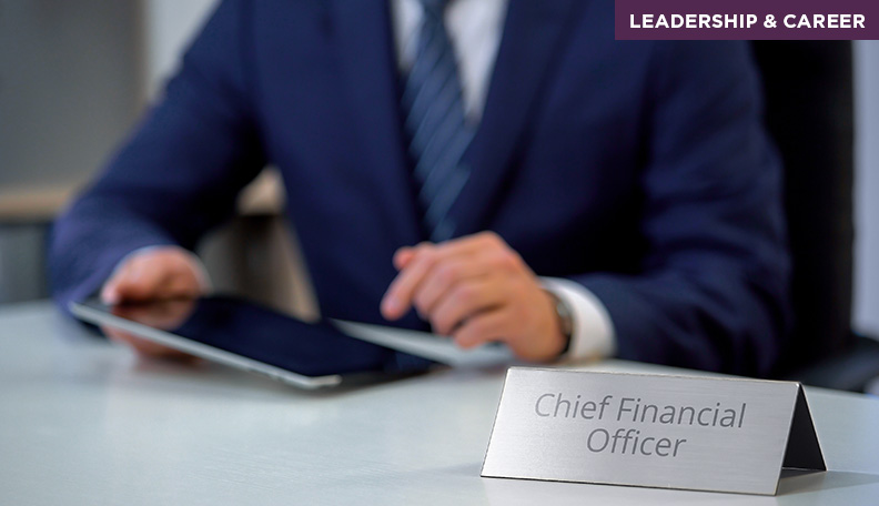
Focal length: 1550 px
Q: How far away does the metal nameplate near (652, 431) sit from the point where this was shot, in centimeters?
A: 79.1 centimeters
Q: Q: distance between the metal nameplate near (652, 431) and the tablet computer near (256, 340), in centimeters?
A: 36.2 centimeters
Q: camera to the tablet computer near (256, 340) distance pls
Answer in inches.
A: 42.0 inches
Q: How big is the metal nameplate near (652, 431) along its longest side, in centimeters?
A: 16.3 centimeters
